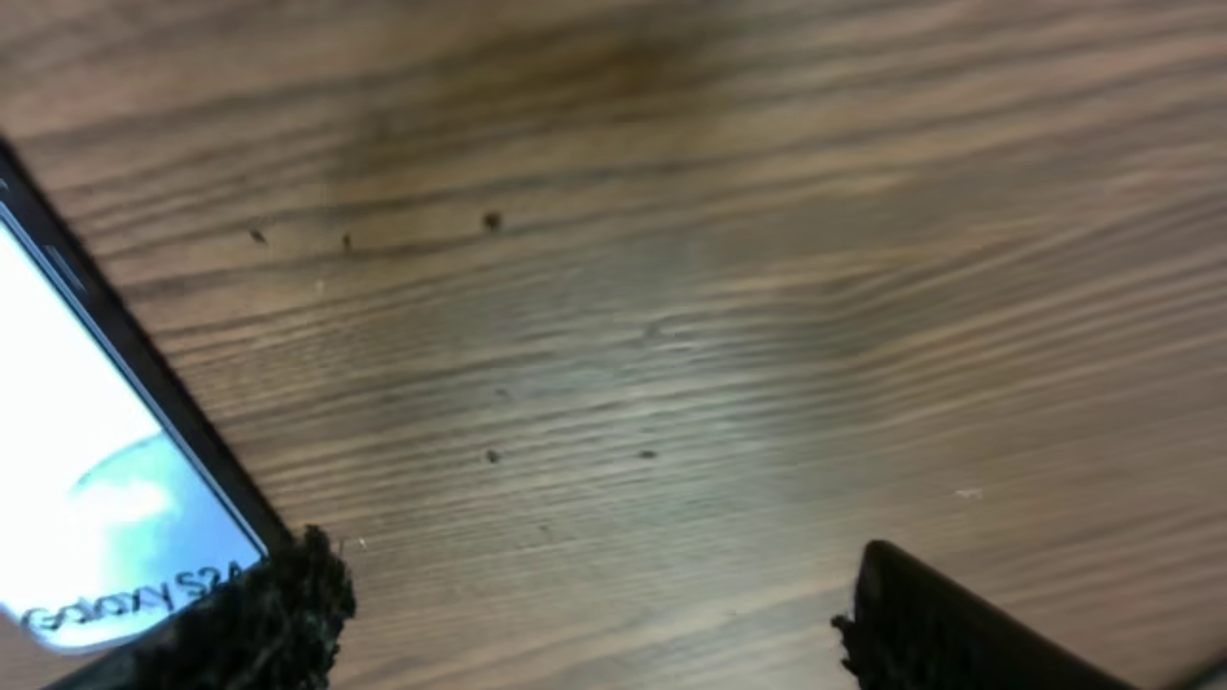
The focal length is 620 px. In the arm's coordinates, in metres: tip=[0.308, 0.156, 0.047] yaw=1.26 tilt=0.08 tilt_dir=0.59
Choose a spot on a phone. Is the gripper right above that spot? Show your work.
Phone: pixel (138, 520)
Going straight down, the gripper lands at: (594, 386)
Gap right in the image ≈ -0.108 m
Gap up in the image ≈ -0.028 m
Image right, in the arm's axes = (cos(yaw), sin(yaw)) = (cos(1.26), sin(1.26)) = (0.306, 0.952)
Image up, in the arm's axes = (-sin(yaw), cos(yaw)) = (-0.952, 0.306)
Move = gap right * image right + gap up * image up = -0.108 * (0.306, 0.952) + (-0.028) * (-0.952, 0.306) = (-0.006, -0.111) m
Target = tip + move = (0.308, 0.156) + (-0.006, -0.111) = (0.302, 0.045) m
Distance to move = sqrt((-0.006)^2 + (-0.111)^2) = 0.111 m
Lined up (within 0.02 m)? 0.111 >= 0.02, so no
